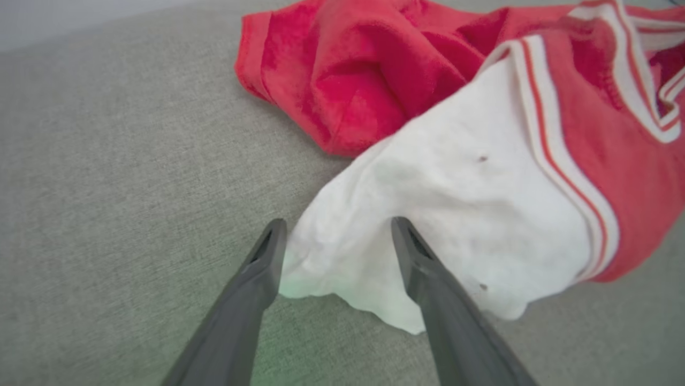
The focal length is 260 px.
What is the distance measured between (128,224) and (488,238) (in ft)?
0.538

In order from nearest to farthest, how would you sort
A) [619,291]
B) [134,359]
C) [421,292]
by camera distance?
[421,292] → [134,359] → [619,291]

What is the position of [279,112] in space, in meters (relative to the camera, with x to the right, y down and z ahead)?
(-0.039, -0.045, 0.166)

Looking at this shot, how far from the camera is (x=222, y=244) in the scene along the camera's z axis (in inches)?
5.08

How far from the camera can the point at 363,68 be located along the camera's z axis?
13.5cm

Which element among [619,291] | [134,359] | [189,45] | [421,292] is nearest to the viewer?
[421,292]

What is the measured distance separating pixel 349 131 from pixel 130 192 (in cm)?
12.1

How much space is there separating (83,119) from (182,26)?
0.107 m

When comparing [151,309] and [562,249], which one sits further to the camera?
[151,309]

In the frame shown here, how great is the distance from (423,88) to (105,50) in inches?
9.49

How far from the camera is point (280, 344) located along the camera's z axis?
113mm

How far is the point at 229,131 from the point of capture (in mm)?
159

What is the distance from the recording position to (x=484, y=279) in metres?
0.094

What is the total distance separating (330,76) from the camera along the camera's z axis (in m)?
0.133

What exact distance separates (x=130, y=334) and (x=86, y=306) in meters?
0.026

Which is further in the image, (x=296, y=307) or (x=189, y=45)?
(x=189, y=45)

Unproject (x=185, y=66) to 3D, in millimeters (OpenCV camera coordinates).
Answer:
(-111, -84, 187)

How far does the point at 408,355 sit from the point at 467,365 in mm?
73

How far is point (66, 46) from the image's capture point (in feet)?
0.664

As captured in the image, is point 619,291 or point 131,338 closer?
point 131,338

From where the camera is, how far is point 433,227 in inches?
3.86

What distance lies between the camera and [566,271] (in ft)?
0.301

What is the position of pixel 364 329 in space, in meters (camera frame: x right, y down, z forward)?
(0.011, 0.065, 0.118)
